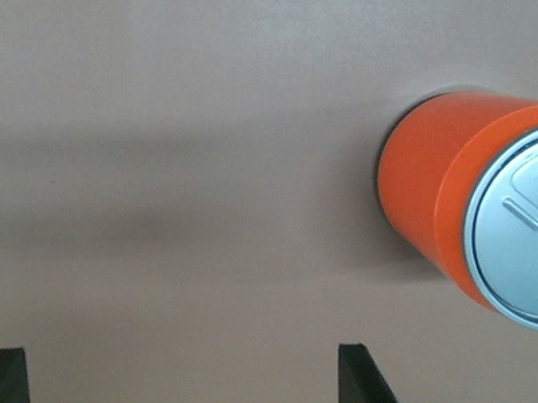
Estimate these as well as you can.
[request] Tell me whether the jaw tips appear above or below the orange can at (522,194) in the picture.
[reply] below
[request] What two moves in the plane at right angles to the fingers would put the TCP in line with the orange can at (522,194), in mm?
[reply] 234 right, 11 up
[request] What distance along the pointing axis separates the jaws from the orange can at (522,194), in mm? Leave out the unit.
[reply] 218
